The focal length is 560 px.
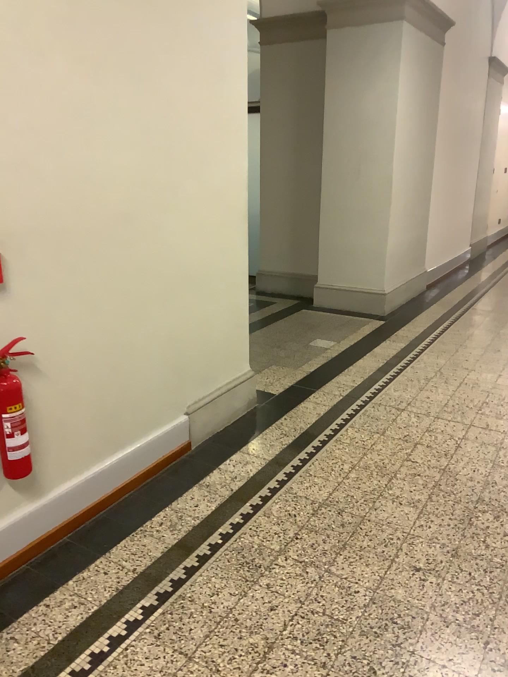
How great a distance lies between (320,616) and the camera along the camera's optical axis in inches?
77.7

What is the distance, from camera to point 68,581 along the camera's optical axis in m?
2.12

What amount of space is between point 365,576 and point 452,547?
1.39 ft

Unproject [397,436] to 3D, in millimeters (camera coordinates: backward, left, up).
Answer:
(-3250, -833, -609)

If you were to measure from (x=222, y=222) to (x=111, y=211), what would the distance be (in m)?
0.89

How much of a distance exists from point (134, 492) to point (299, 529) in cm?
81

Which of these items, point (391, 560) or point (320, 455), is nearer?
point (391, 560)

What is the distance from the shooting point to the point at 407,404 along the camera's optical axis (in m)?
3.67

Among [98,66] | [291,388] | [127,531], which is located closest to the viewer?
[98,66]

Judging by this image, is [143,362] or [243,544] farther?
[143,362]

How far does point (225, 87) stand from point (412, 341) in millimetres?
2774

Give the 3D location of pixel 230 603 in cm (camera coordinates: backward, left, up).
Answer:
(-203, 8, -98)

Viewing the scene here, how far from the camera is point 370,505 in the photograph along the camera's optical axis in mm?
2604

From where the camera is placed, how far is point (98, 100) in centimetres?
227

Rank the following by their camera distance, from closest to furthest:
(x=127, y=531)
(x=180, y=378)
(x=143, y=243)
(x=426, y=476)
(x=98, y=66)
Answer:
1. (x=98, y=66)
2. (x=127, y=531)
3. (x=143, y=243)
4. (x=426, y=476)
5. (x=180, y=378)

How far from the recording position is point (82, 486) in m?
2.48

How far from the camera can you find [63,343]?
2309 millimetres

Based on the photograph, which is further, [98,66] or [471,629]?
[98,66]

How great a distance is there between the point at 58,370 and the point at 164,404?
0.76m

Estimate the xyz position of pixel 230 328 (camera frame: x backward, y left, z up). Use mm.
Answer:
(-3438, 139, 19)

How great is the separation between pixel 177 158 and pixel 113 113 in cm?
45

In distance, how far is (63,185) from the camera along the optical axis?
2.19 meters

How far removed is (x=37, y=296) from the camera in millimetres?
2156
